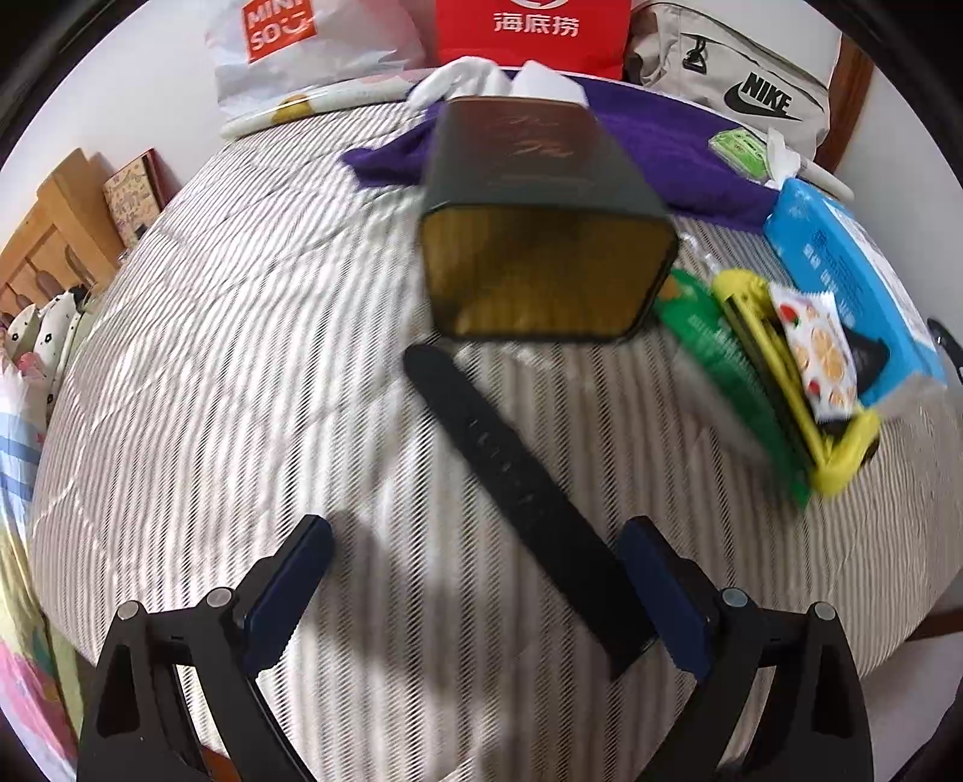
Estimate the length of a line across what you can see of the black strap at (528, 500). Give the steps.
Actual span ≈ 1.9 cm
Endpoints: (505, 517), (554, 483)
Span in pixels = √((554 − 505)² + (517 − 483)²) = 60 px
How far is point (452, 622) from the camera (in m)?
0.10
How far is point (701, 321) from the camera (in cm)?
12.7
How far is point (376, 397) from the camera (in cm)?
13.2
